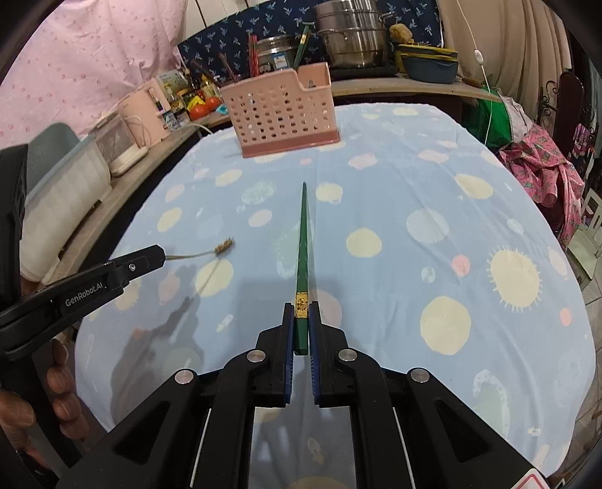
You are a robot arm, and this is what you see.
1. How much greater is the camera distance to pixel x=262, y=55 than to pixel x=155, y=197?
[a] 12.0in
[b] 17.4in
[a]
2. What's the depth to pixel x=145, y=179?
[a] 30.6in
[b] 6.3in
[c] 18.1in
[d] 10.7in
[c]
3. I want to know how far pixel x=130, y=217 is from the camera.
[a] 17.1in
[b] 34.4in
[a]
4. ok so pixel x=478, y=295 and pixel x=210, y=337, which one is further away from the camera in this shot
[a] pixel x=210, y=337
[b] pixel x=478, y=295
[a]
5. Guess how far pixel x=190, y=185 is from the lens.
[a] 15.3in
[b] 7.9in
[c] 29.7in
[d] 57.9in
[a]
